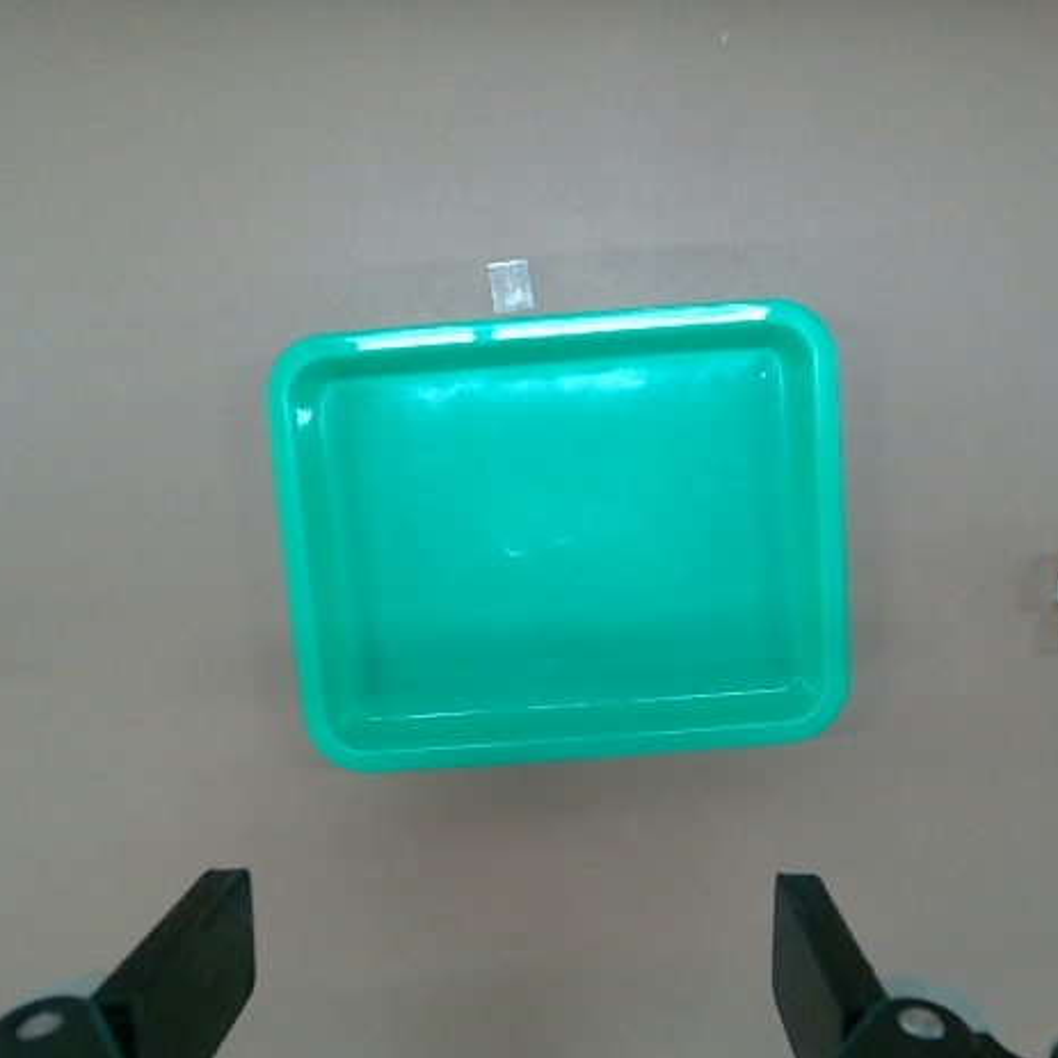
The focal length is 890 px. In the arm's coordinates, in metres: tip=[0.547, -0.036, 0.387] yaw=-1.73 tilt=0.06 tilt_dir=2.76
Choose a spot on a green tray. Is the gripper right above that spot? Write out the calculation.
Green tray: pixel (560, 526)
Spot straight below the gripper: (564, 563)
Error right in the image ≈ -0.002 m
Error up in the image ≈ 0.023 m
Image right, in the arm's axes = (cos(yaw), sin(yaw)) = (cos(-1.73), sin(-1.73)) = (-0.159, -0.987)
Image up, in the arm's axes = (-sin(yaw), cos(yaw)) = (0.987, -0.159)
Move = error right * image right + error up * image up = -0.002 * (-0.159, -0.987) + 0.023 * (0.987, -0.159) = (0.023, -0.002) m
Goal = tip + move = (0.547, -0.036) + (0.023, -0.002) = (0.570, -0.038) m
Length of the move = sqrt(0.023^2 + (-0.002)^2) = 0.023 m
Lined up (within 0.02 m)? 0.023 >= 0.02, so no
